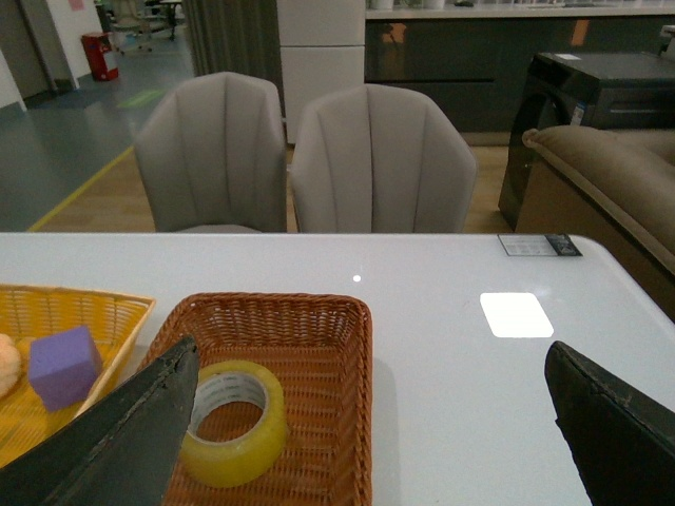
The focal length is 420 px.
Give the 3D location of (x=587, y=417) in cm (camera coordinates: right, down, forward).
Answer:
(5.0, 3.2, 8.4)

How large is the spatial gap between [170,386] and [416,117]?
1.022 m

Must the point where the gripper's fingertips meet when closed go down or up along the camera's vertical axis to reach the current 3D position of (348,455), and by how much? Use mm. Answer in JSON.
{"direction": "down", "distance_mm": 160}

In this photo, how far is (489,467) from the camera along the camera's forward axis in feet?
1.387

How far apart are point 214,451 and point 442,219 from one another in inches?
32.97

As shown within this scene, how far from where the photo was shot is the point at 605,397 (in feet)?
0.259

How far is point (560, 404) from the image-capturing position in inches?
3.65

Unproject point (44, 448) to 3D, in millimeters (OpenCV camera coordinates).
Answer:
(-45, 29, 64)

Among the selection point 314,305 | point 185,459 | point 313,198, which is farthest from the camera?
point 313,198

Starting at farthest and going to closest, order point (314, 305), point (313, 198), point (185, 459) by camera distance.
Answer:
1. point (313, 198)
2. point (314, 305)
3. point (185, 459)

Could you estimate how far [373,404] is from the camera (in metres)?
0.474

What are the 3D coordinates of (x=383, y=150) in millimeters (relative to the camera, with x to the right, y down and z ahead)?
(113, -267, 1039)

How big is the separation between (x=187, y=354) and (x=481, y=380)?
1.600 ft

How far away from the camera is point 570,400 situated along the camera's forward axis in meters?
0.089

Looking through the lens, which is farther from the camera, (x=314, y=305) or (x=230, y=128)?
(x=230, y=128)

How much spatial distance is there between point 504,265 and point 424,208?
1.232ft

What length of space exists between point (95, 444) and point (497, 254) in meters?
0.771

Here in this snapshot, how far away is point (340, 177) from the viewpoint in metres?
1.058

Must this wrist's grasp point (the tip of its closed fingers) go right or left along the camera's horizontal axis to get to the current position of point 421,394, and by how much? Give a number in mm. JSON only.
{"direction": "right", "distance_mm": 90}

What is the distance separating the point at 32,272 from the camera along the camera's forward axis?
0.717 metres

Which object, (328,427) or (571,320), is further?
(571,320)

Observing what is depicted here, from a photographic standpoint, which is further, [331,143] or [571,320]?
[331,143]

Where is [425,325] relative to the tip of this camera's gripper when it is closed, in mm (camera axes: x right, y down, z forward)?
(116, 72, 491)

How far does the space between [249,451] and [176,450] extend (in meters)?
0.313

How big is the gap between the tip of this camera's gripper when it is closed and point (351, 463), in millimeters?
314

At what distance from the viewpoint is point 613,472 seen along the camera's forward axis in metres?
0.078

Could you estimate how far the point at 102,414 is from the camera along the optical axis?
0.072 m
